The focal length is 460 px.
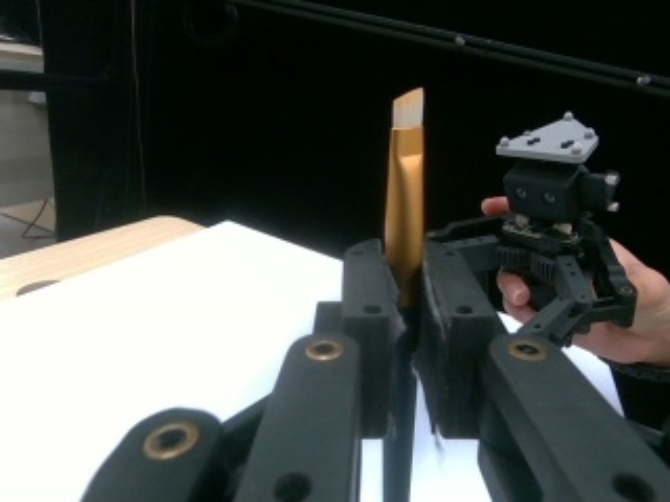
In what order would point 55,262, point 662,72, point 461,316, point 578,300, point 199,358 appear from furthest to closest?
point 662,72 > point 55,262 > point 199,358 > point 578,300 > point 461,316

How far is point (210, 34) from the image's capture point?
4.489ft

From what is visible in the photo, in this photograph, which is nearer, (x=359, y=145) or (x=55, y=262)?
(x=55, y=262)

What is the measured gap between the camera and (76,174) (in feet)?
4.31

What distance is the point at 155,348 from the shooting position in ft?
1.17

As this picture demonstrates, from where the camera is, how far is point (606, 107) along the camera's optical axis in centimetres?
98.7

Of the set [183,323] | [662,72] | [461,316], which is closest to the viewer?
[461,316]

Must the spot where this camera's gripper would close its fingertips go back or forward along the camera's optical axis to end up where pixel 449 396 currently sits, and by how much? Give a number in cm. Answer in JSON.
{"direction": "back", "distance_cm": 3.4}

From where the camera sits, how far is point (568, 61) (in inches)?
39.00

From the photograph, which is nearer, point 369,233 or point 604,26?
point 604,26

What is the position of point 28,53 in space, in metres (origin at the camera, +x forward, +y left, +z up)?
(1.461, 0.960, 0.621)

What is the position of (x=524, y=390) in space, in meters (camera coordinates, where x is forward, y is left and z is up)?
(0.061, -0.026, -0.019)

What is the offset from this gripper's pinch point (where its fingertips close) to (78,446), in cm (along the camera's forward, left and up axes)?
(14.8, 15.9, -10.3)

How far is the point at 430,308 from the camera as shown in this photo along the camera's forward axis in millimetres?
84

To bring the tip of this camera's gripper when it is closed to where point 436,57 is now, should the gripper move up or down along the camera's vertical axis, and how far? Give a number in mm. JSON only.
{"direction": "up", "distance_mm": 486}

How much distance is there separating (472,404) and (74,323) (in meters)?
0.37

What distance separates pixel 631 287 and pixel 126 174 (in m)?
1.45

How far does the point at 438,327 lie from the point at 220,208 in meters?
1.49

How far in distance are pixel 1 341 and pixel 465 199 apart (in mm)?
1040

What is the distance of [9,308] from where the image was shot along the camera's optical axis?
366 mm

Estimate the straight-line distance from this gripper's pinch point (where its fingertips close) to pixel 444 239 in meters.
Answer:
0.20

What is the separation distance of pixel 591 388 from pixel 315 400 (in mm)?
38

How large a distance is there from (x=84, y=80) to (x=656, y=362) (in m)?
1.35

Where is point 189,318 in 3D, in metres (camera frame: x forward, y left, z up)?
(0.402, 0.126, -0.059)

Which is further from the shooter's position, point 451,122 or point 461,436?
point 451,122

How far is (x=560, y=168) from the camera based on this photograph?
264 mm

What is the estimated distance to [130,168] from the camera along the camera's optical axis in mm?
1413
